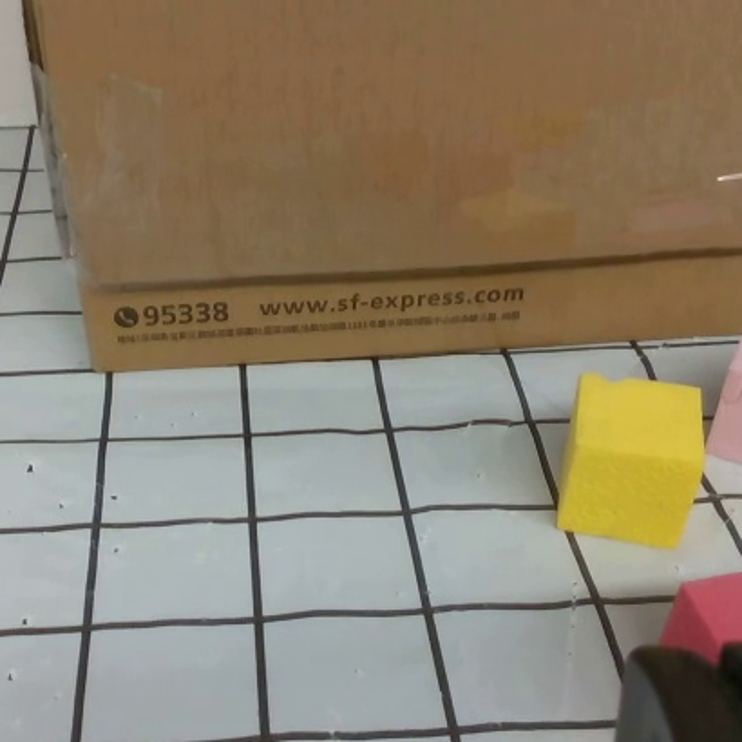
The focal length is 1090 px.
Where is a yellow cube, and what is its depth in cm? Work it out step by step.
Position in the image: (634, 456)
Opposite edges: (622, 538), (645, 380)
Size in the image = √((645 - 622)² + (538 - 380)²) = 160 px
Actual size ≈ 5.0 cm
Distance = focal length · actual size / size in the image = 1090 · 5.0 / 160 = 34.1 cm
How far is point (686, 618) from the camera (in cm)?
28.1
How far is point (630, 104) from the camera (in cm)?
35.3
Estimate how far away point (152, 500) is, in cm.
36.3
